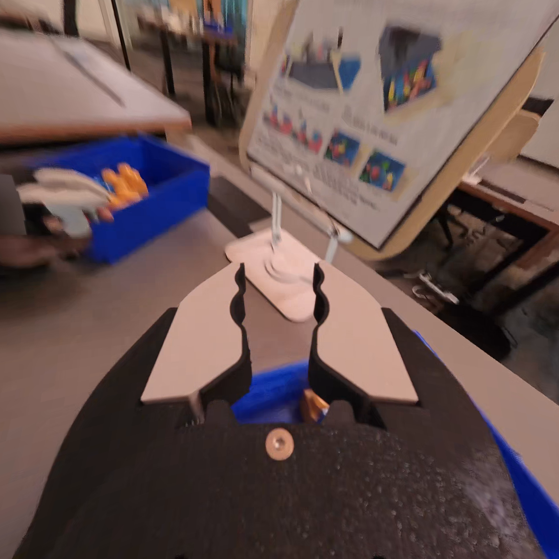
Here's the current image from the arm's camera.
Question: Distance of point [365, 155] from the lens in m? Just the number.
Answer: 0.284

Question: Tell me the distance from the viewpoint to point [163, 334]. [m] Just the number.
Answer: 0.080

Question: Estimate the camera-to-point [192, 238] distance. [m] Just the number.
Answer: 0.505

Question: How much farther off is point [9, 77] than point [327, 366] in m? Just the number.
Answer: 0.704

